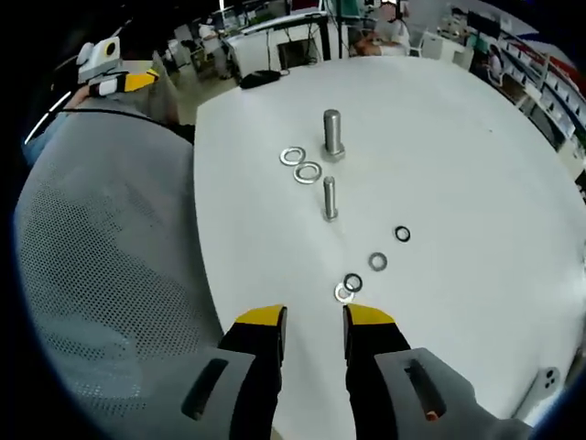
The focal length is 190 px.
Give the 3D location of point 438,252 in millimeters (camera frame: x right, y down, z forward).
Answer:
(141, 35, 173)

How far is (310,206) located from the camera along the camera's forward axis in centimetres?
21.8

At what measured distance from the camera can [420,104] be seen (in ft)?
1.001

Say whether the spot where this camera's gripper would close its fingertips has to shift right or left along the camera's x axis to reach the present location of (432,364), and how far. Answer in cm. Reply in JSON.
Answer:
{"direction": "right", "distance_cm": 3.2}

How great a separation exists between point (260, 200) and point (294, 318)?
0.463 ft

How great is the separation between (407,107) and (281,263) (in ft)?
1.195

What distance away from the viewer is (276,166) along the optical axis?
25.4 cm

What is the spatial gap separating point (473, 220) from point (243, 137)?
375 millimetres

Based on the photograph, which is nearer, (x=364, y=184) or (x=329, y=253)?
(x=329, y=253)

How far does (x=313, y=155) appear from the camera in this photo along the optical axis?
25.5cm

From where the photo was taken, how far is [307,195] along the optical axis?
225 millimetres

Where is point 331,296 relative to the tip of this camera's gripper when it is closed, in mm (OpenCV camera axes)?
(12, 16, 43)

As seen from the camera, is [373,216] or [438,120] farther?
[438,120]

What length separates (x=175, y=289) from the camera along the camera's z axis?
184 mm

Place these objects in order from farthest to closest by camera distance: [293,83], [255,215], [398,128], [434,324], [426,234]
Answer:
[293,83] > [398,128] > [255,215] > [426,234] > [434,324]

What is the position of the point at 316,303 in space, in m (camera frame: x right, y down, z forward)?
(0.008, 0.078, 0.169)

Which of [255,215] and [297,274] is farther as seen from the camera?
[255,215]

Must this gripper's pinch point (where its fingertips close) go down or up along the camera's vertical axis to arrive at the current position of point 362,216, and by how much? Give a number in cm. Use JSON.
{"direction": "up", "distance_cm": 5.9}

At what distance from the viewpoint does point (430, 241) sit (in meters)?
0.180

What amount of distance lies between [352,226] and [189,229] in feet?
0.740

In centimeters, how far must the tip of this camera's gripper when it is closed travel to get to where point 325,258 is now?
6.3

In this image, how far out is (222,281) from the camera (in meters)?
0.188

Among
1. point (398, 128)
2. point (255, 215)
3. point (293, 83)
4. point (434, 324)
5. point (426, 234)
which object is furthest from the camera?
point (293, 83)

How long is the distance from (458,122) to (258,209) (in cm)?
42.2

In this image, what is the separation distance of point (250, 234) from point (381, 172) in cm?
17.6

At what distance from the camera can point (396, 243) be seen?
18.6cm

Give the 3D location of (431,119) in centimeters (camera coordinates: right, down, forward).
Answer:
(23.8, -19.3, 27.8)
